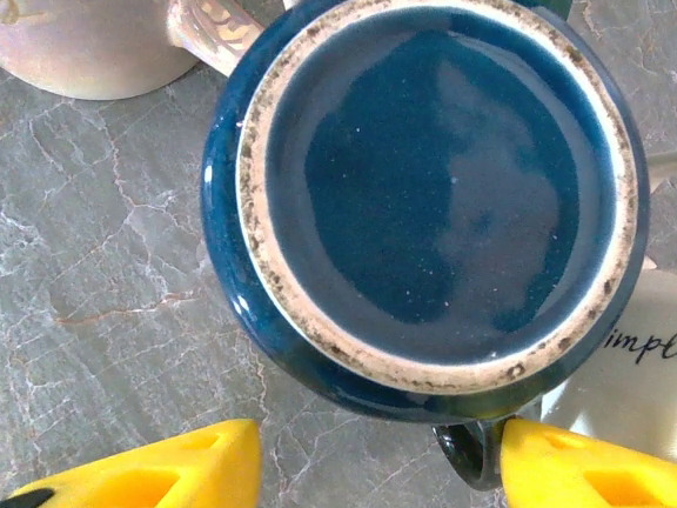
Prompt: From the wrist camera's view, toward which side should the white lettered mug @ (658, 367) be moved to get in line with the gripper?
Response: left

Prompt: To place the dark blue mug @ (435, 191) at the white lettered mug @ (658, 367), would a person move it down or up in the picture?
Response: down

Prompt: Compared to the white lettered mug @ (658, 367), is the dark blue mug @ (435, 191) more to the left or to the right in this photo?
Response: left

